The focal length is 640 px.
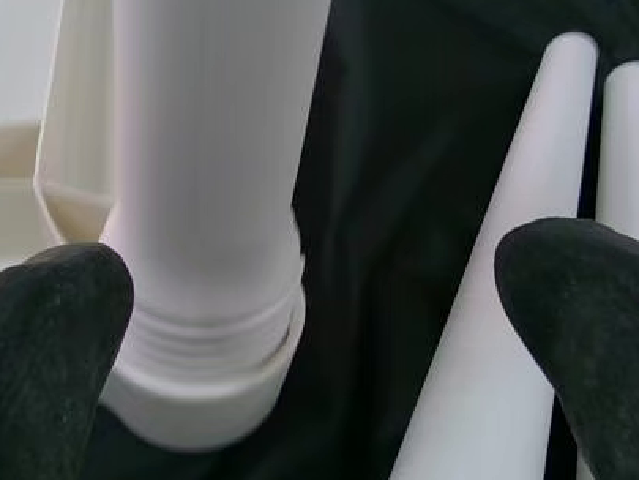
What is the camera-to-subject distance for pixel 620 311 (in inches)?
2.88

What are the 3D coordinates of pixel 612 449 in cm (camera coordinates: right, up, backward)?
(3.5, -2.5, -8.1)

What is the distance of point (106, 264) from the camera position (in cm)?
9.1

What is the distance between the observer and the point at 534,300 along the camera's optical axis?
9.2 cm

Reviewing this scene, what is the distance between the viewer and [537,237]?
3.75 inches

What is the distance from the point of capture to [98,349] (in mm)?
83

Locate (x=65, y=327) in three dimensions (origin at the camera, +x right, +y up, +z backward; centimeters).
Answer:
(-3.0, -1.0, -7.4)

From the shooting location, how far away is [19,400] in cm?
6.4

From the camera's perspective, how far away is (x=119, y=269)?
9.7 centimetres

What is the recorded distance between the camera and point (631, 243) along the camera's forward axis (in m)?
0.086

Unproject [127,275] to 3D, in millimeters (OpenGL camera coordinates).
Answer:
(-31, -6, -101)

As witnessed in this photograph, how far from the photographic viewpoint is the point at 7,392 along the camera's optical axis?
0.062 meters
